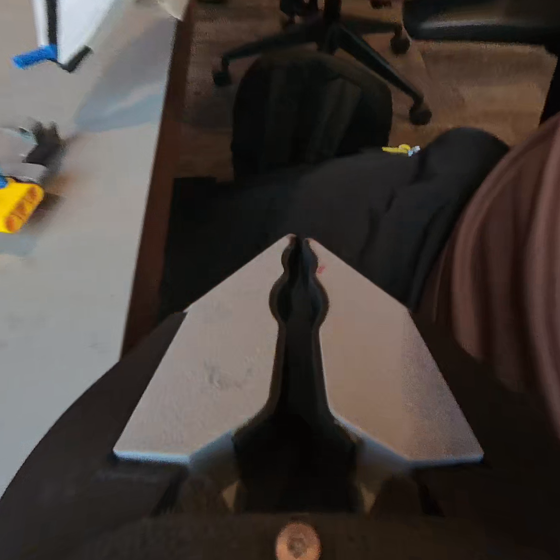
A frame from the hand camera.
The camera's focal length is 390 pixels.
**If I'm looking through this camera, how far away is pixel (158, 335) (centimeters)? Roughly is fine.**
9 centimeters

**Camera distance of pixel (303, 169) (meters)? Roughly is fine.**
0.34 meters

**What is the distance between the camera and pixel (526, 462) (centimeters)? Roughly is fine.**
6 centimeters

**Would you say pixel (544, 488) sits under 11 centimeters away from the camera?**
Yes

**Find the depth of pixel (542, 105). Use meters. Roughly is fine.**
1.24 meters

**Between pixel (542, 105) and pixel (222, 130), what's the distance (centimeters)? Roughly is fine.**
106 centimeters

